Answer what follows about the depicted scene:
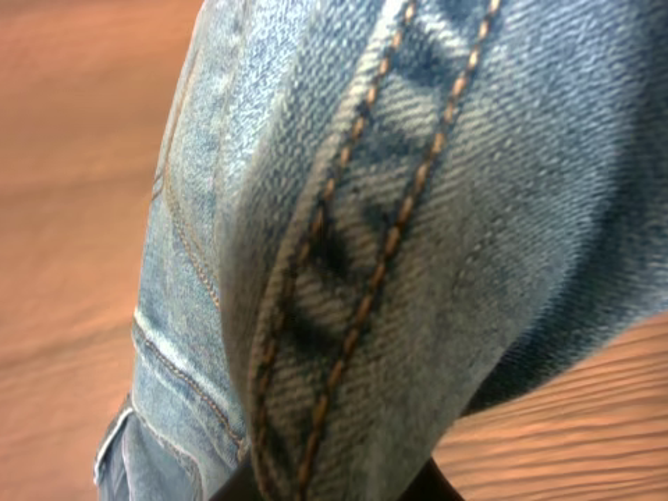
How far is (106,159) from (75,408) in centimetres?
17.7

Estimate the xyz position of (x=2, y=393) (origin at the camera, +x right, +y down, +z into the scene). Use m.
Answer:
(-0.216, 0.093, 0.293)

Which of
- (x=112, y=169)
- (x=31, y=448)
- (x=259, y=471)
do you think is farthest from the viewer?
(x=112, y=169)

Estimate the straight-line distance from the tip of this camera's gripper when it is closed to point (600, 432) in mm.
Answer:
295

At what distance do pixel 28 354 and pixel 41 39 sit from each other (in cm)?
24.7

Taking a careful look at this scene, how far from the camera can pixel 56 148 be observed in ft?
1.105

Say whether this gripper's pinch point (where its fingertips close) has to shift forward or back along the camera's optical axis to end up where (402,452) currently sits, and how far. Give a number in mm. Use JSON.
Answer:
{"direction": "back", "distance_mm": 30}

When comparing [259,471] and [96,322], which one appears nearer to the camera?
[259,471]

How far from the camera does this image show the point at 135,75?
1.165ft

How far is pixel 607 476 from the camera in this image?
0.301 metres

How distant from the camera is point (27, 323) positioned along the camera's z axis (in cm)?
30.5

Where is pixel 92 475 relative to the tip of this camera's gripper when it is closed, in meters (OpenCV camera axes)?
(-0.153, 0.108, 0.189)

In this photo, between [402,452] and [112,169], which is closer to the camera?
[402,452]

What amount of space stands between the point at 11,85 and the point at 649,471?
54.3 centimetres

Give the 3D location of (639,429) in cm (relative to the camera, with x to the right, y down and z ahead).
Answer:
(21.2, 12.4, 31.0)

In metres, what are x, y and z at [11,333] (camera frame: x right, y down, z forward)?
(-0.217, 0.056, 0.303)

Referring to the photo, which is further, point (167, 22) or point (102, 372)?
point (167, 22)

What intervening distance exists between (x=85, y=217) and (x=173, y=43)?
157 millimetres

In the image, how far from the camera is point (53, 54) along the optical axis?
356 mm

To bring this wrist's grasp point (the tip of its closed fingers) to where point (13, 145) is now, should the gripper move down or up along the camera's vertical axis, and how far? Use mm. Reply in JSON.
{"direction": "up", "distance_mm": 113}

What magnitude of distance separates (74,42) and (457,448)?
1.382 ft

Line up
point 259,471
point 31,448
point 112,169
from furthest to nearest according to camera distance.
point 112,169 > point 31,448 > point 259,471

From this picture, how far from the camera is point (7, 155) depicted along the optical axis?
33.3 cm

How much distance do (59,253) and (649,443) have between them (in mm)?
432

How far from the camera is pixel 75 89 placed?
350 mm

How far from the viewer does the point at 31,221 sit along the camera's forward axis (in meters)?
0.322

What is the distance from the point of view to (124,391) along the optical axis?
0.297 meters
